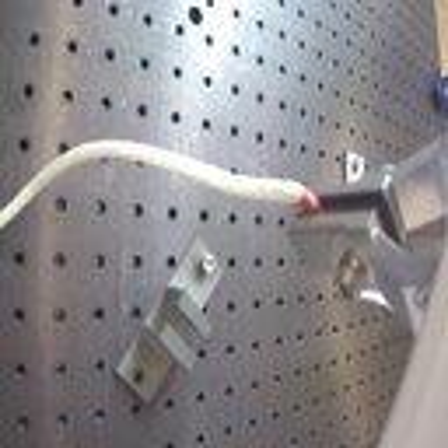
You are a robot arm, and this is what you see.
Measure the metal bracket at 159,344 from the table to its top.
~29 mm
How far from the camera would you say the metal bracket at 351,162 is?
~357 mm
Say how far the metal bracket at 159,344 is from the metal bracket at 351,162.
~235 mm
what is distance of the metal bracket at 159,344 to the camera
~237 mm
